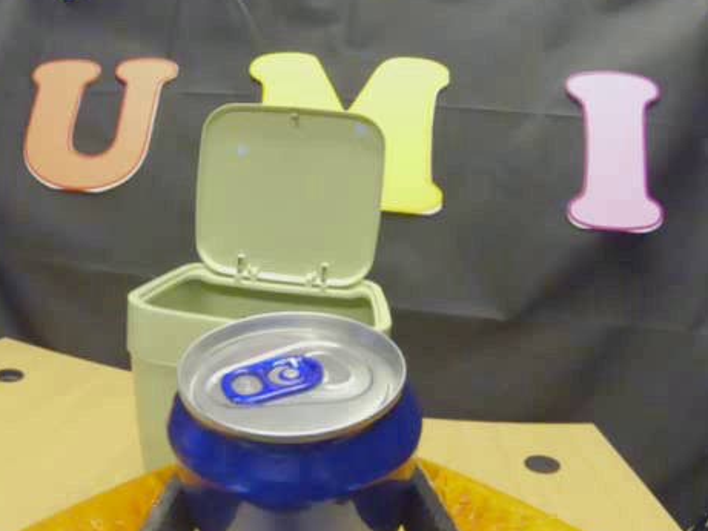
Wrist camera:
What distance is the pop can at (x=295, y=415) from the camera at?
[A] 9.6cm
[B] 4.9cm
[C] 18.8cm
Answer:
A
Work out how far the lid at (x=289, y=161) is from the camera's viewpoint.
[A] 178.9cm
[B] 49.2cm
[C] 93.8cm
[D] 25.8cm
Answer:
B
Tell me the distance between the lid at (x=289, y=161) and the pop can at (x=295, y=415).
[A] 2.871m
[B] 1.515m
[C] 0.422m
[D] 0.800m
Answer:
C
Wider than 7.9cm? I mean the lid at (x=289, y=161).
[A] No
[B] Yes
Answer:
B
